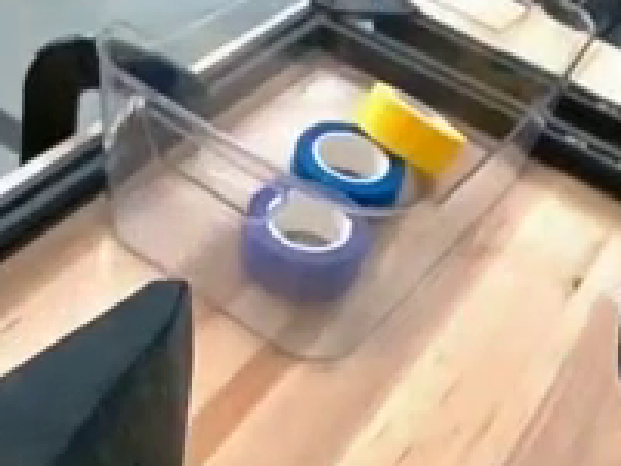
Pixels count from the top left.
Could you estimate how far point (x=393, y=162) is from the camera in inches?
Answer:
21.8
how much deeper in the frame is point (x=304, y=128) than point (x=57, y=236)
(in inches)
Answer:
4.1
Distance of point (x=588, y=390) from the lens in inches?
Answer:
19.4
Checking: how far is point (x=267, y=418) from point (x=128, y=146) in inches?
Answer:
5.4
How far does point (x=267, y=418) lie from the point of view of this shot in inches?
Answer:
17.5
depth from camera for point (x=573, y=236)
(in inches)
Answer:
22.9
